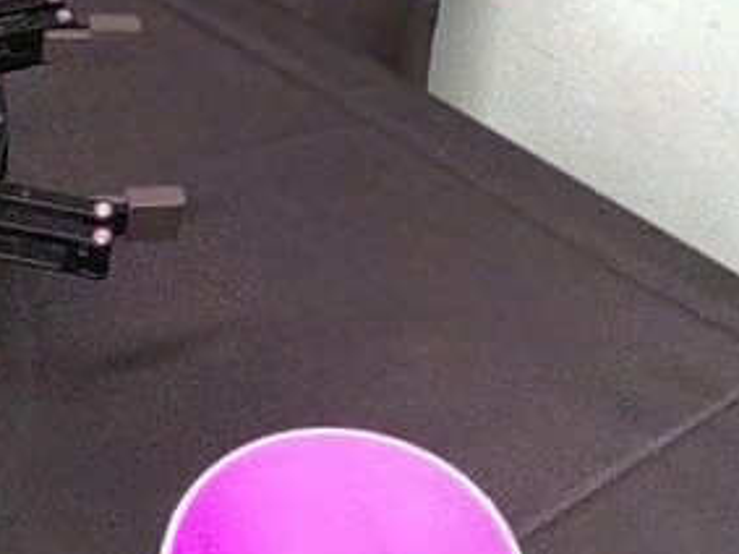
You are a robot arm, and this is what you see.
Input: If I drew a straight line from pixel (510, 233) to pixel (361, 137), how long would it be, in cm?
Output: 11.2 cm
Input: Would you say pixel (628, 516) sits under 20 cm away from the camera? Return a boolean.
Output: false
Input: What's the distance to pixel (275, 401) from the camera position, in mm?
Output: 396 mm
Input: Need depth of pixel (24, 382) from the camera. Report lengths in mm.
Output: 387 mm
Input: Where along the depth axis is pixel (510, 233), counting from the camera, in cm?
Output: 51.1 cm
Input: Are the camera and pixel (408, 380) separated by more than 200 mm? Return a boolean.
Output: true
